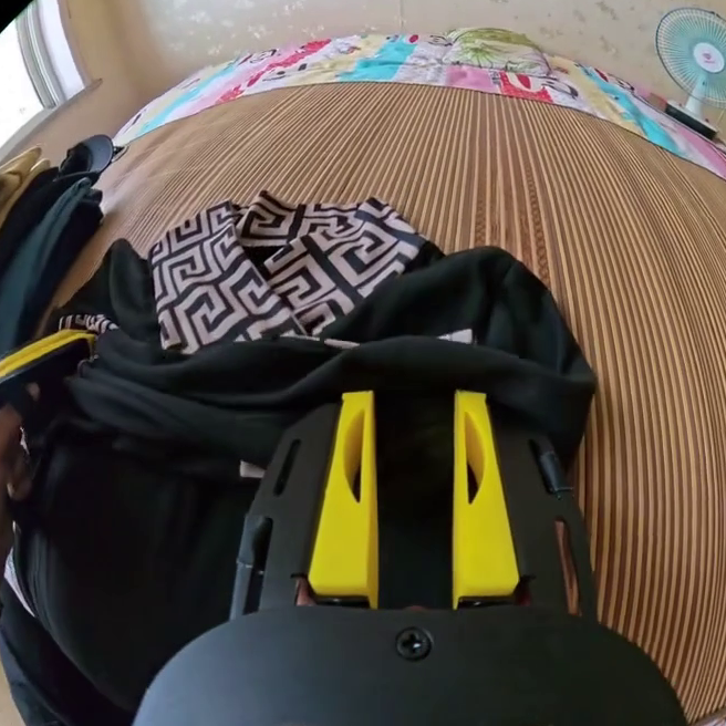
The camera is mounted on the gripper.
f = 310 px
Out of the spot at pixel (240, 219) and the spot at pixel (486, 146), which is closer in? the spot at pixel (240, 219)
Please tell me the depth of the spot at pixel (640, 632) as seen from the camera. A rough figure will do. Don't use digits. three inches
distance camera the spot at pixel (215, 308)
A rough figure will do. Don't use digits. nine inches
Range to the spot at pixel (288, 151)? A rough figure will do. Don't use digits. fourteen inches
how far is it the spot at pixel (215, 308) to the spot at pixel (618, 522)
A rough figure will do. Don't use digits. twelve inches
